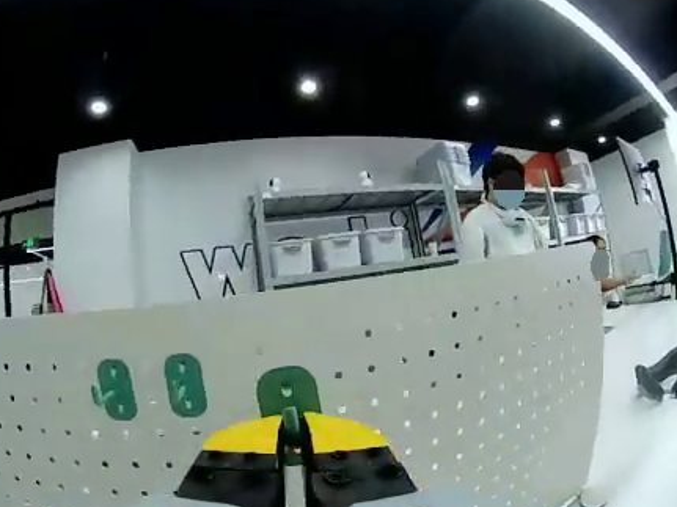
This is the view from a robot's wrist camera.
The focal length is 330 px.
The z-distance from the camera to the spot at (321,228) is 2804 millimeters.
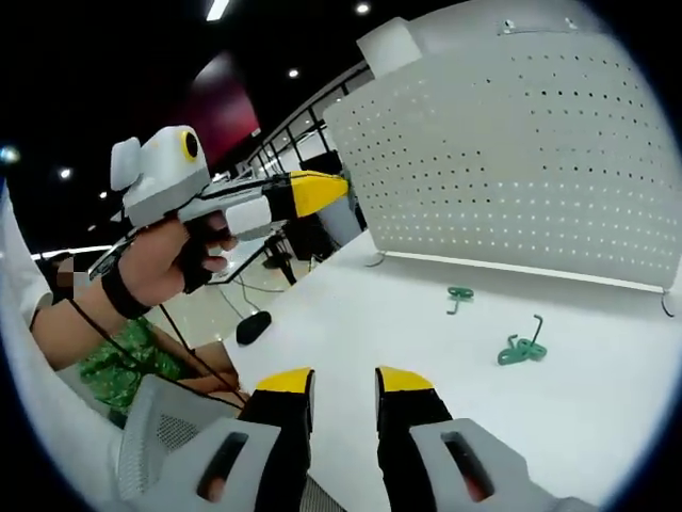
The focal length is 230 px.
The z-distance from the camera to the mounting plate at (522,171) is 223 millimeters.
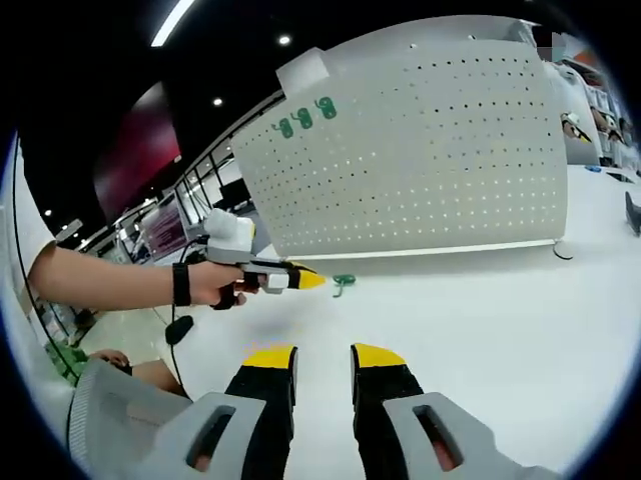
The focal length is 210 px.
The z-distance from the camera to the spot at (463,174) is 277 millimeters.
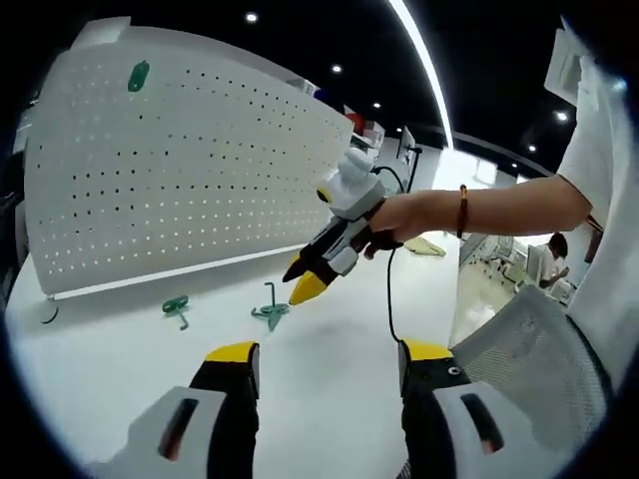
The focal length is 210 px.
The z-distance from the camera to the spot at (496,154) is 3755 millimeters.
